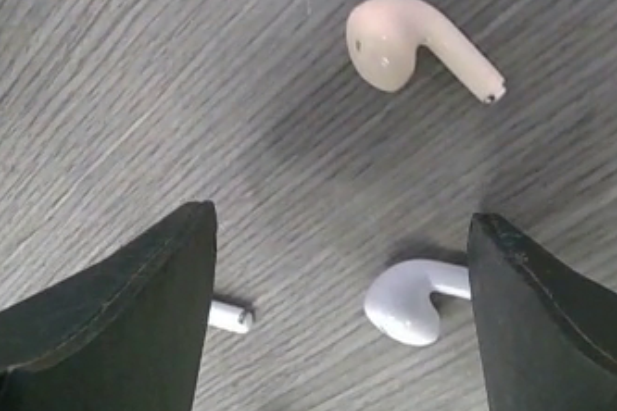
lateral move to align with the wireless bluetooth earbuds seen at [410, 298]: Right 15 mm
